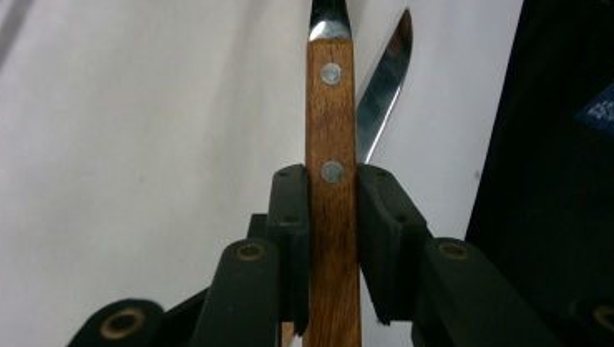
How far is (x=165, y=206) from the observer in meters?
0.152

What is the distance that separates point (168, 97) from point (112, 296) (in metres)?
0.087

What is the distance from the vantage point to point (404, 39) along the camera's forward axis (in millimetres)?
170

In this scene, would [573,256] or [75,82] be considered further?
[573,256]

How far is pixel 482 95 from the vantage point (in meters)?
0.172

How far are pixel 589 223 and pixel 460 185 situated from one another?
86mm

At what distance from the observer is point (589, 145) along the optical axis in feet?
0.669

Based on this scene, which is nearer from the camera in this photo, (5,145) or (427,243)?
(427,243)

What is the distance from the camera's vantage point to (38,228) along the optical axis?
146 millimetres

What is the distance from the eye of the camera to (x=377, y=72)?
0.167 m

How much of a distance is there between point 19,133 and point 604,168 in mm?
289

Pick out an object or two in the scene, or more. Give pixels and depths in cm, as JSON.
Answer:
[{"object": "wooden handle", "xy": [331, 219], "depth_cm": 8.5}]

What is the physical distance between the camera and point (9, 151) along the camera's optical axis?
0.487 feet

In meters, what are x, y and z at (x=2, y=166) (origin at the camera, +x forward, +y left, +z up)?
(0.147, 0.128, 0.003)

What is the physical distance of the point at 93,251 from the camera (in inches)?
5.78

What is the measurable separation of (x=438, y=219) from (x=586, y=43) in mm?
188

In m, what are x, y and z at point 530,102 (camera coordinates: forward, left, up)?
(0.230, -0.142, 0.045)

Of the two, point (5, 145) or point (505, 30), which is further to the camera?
point (505, 30)
